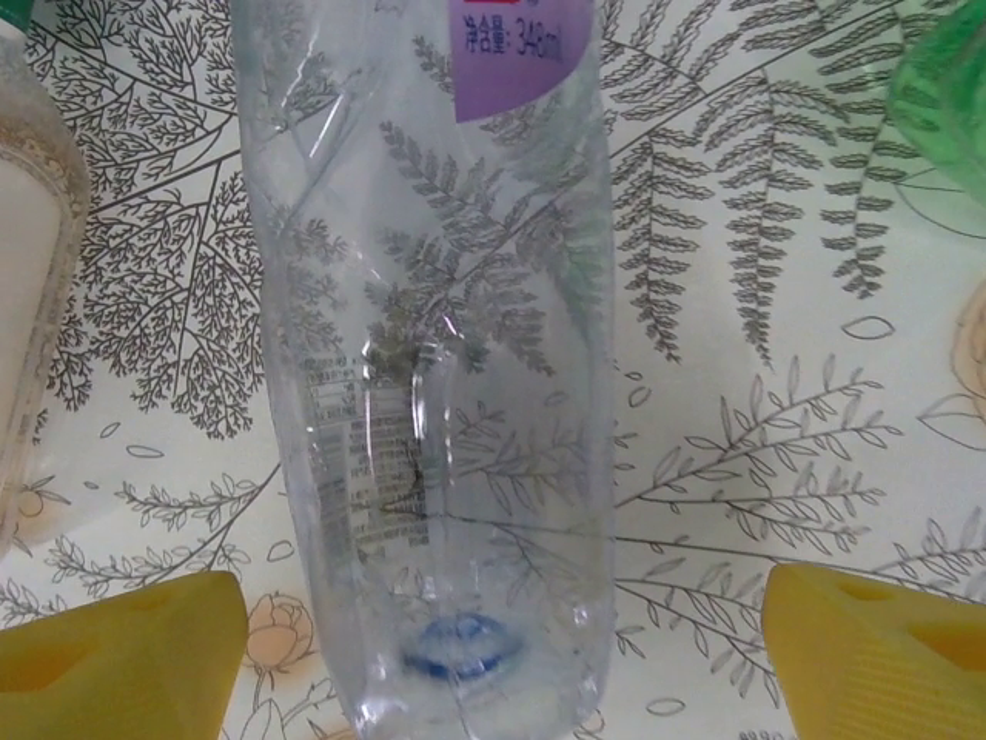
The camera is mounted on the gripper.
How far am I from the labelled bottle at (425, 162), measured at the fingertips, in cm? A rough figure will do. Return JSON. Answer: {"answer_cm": 9}
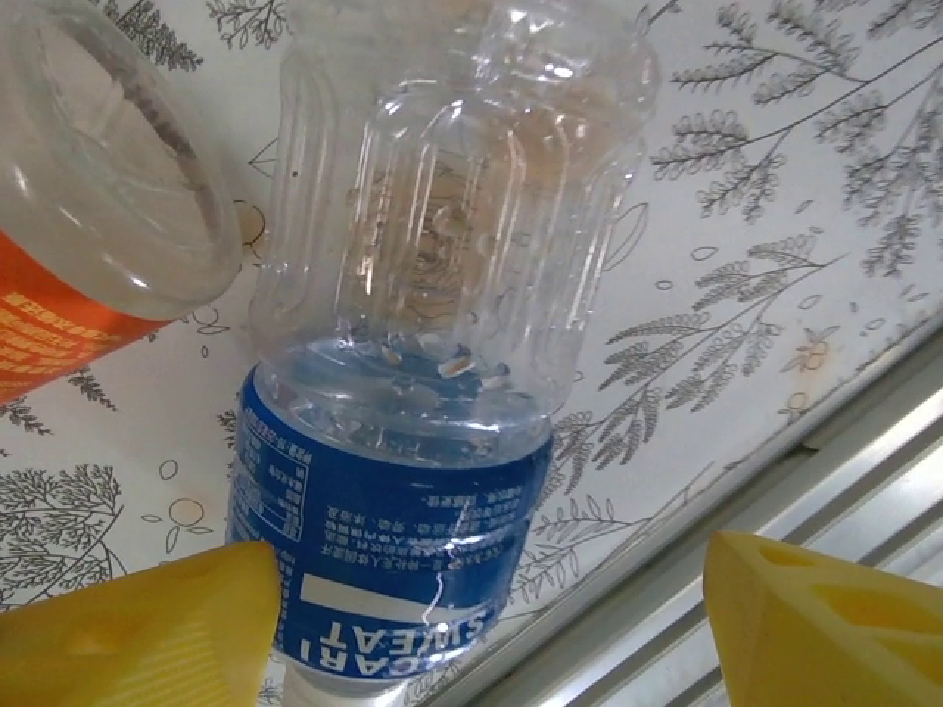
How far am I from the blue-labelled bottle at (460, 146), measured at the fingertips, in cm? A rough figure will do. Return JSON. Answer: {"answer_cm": 9}
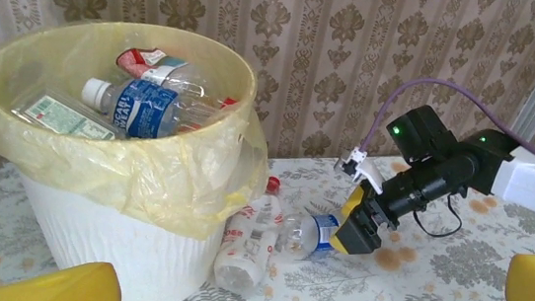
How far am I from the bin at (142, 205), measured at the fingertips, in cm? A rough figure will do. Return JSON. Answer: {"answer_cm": 28}
